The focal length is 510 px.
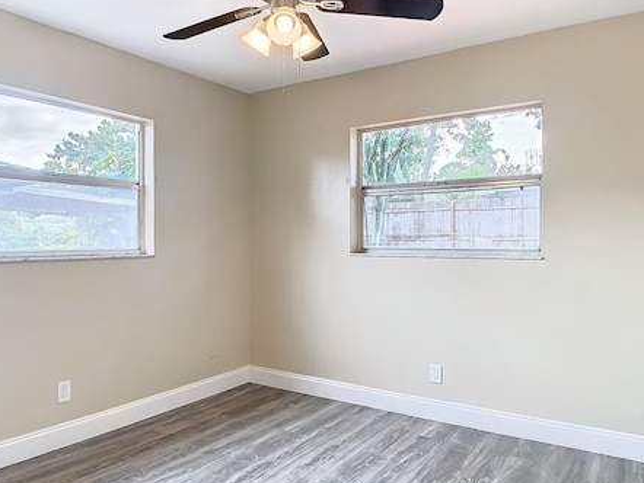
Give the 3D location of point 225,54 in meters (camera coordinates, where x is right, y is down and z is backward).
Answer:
(-0.67, -1.29, -3.49)

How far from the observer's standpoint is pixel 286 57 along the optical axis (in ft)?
11.8

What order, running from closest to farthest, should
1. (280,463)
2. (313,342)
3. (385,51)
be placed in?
(280,463)
(385,51)
(313,342)

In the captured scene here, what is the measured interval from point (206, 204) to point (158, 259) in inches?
25.8

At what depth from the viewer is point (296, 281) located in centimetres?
426

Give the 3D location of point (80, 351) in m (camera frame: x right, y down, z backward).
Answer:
(-1.53, 0.70, -3.13)

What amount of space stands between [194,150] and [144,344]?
152cm

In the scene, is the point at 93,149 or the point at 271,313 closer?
the point at 93,149

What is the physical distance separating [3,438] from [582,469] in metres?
3.19

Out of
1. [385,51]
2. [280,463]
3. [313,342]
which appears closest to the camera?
[280,463]

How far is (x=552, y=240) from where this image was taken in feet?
10.6

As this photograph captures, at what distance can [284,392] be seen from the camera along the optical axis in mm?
4235

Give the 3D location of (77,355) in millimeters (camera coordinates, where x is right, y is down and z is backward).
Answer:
(-1539, 721, -3111)

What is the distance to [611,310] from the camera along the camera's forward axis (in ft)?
9.99

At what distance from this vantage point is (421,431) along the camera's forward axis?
339 centimetres

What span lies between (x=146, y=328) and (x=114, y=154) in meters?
1.24

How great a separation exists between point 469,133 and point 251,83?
5.94 feet

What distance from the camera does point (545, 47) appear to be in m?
3.23

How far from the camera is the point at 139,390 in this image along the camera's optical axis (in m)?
3.50

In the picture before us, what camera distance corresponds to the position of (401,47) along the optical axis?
343 cm

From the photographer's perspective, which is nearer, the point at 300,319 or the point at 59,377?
the point at 59,377

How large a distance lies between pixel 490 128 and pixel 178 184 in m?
2.27

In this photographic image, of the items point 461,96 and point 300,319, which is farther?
point 300,319
